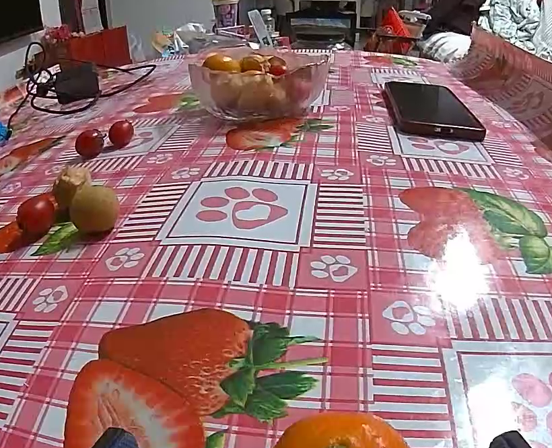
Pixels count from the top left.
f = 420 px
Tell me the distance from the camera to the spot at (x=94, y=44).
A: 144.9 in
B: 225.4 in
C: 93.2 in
C
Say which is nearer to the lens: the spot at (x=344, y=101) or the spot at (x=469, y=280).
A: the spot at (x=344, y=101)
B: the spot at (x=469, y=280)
B
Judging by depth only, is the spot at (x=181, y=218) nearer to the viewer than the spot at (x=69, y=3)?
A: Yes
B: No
A
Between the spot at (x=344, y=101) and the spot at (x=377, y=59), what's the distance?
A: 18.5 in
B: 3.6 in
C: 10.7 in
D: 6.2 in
C
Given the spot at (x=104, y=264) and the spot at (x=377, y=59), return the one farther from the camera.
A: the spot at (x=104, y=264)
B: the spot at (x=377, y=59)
B
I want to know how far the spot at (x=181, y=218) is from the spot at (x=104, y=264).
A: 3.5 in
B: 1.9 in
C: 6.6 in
B
